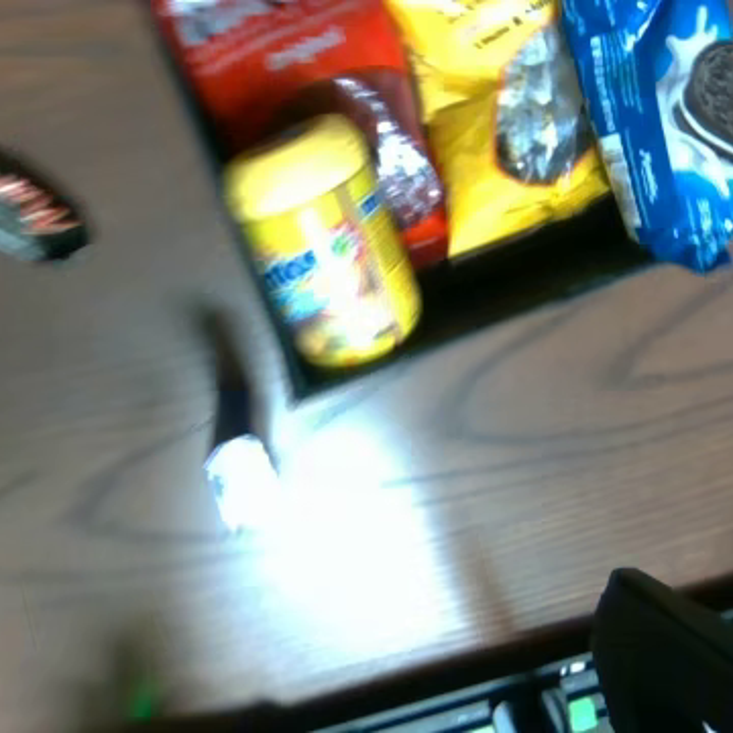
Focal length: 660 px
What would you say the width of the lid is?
2.4 cm
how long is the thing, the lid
5.6 cm
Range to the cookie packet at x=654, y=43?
22.6 cm
